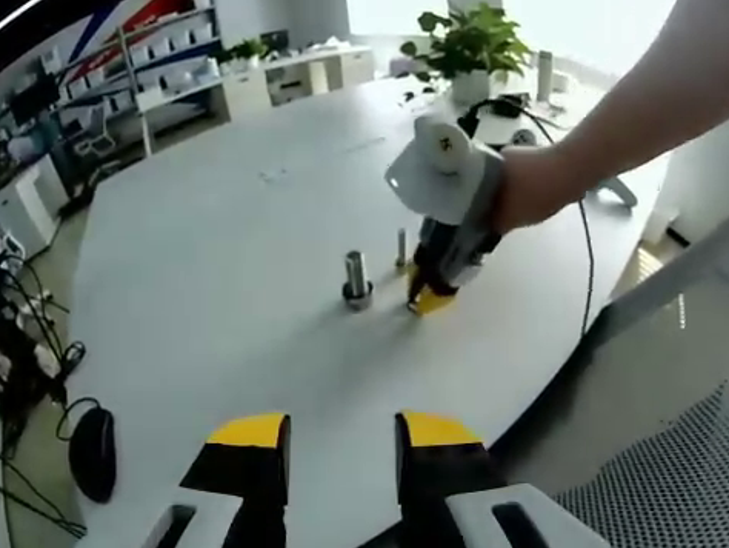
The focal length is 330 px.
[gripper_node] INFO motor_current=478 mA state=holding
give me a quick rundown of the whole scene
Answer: A big white table fills most of the view, with a few upright metal pieces near the middle and a hand holding a gripper device over them. There's a leafy potted plant at the far end and a black mouse at the left edge. Shelves and desks are in the background, and the camera's own yellow-tipped jaws show at the bottom.
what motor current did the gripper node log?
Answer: It logged 478 mA.
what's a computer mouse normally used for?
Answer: It's used to move the pointer and click on things on a computer screen.
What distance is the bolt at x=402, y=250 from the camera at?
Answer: Approx. 397 mm.
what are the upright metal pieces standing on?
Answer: They're standing on the white tabletop.
